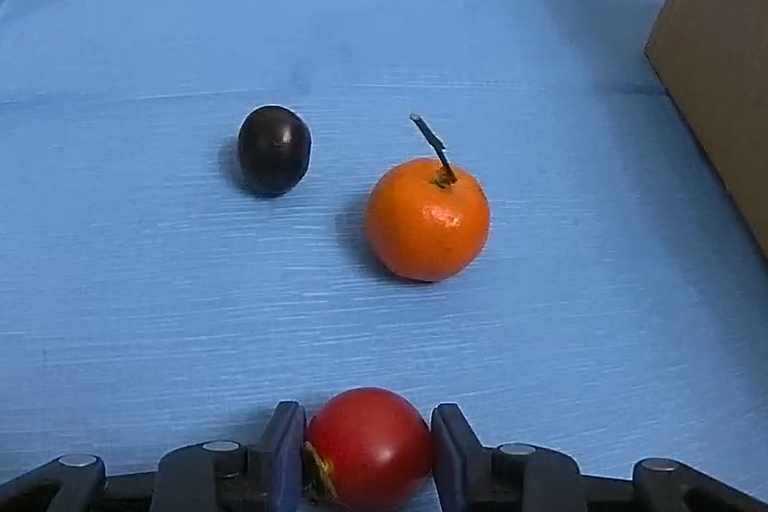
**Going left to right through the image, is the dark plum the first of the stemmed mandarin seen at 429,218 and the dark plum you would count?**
Yes.

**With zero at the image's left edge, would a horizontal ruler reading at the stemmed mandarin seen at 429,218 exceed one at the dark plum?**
Yes.

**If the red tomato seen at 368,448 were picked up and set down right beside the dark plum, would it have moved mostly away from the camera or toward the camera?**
Away from the camera.

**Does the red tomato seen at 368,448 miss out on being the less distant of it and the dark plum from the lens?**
No.

